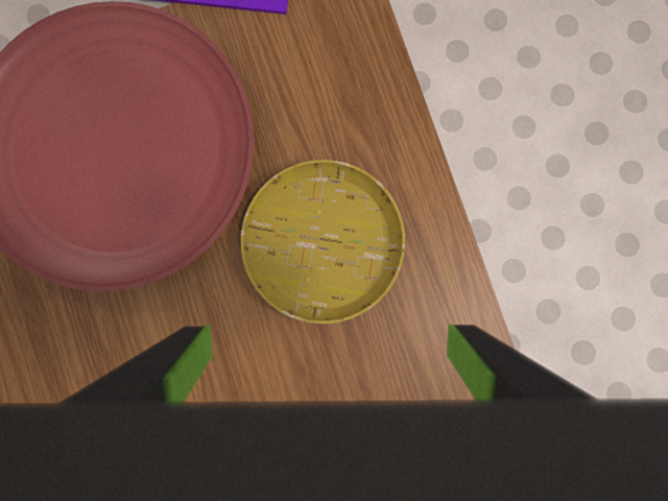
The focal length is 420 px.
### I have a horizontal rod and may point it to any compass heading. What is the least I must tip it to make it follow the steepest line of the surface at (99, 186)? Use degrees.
0°

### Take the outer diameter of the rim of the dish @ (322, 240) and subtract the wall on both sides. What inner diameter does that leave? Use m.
0.114 m

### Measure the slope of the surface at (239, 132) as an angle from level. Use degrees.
26°

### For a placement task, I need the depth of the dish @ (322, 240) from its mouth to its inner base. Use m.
0.016 m

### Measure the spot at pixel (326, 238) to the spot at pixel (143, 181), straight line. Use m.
0.146 m

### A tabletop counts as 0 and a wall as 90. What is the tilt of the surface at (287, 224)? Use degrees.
0°

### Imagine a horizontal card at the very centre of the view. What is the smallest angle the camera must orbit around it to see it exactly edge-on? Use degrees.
86°

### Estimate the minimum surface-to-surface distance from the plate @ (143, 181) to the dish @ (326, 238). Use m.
0.008 m

